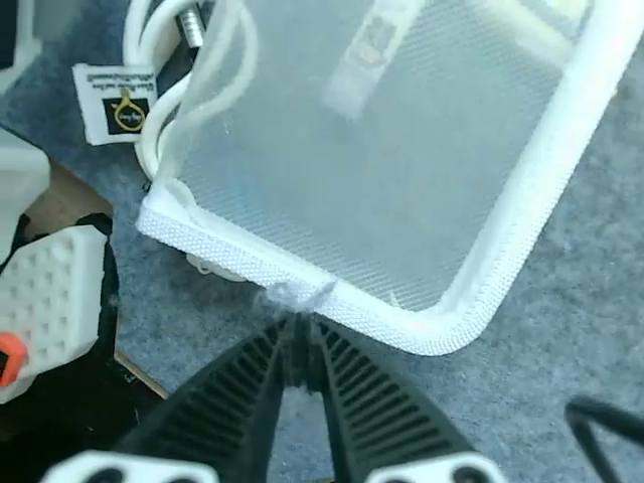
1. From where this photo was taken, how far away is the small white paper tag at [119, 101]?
176 mm.
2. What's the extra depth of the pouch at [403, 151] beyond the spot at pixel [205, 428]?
94 mm.
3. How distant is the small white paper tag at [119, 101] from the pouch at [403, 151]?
112 mm.
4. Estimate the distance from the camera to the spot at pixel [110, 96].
175 mm.
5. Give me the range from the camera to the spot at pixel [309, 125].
183 mm.
